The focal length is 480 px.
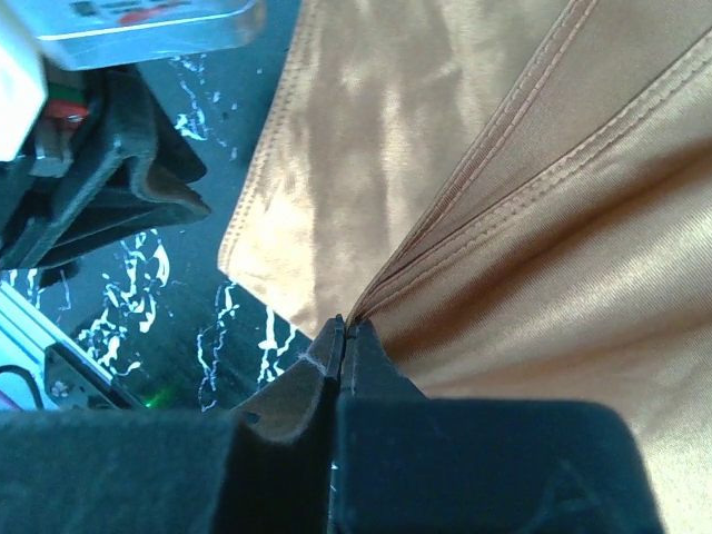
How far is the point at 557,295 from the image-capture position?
0.551 ft

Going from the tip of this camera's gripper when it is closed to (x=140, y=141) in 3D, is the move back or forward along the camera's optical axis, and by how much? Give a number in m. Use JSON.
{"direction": "back", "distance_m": 0.030}

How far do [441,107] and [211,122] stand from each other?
0.403 ft

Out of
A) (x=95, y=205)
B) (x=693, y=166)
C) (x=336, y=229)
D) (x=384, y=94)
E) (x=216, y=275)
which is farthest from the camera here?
(x=216, y=275)

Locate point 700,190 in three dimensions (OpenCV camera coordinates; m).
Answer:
(0.107, -0.024, 0.145)

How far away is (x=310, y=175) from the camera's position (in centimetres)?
22.7

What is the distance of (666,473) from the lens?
0.608 feet

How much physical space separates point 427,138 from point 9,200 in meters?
0.140

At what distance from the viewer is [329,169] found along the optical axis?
0.221 m

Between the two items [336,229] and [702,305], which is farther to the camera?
[336,229]

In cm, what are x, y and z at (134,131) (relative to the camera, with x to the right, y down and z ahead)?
(-5.3, -3.3, 11.8)

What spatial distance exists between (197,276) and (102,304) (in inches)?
4.47

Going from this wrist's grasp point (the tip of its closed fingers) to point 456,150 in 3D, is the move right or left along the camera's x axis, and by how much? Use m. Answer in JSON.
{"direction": "right", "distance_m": 0.043}

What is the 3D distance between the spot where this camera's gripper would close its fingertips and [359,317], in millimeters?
18

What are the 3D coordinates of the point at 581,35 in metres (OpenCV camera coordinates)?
(0.073, -0.075, 0.153)

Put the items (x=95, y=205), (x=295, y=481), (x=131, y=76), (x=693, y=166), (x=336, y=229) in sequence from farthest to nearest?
(x=336, y=229)
(x=95, y=205)
(x=693, y=166)
(x=131, y=76)
(x=295, y=481)

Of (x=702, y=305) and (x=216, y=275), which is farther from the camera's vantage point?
(x=216, y=275)

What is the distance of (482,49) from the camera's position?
0.566ft

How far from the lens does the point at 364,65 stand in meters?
0.196

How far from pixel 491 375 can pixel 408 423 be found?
16.5cm

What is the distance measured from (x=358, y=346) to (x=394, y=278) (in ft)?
0.190

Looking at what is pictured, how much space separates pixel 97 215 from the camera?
0.178m

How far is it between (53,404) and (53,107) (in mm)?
424

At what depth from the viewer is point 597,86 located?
155 millimetres

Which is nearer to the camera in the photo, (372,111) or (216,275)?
(372,111)

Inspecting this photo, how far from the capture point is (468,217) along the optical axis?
172 mm

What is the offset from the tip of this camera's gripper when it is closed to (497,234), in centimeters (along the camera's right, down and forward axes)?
(5.3, -3.1, 2.0)
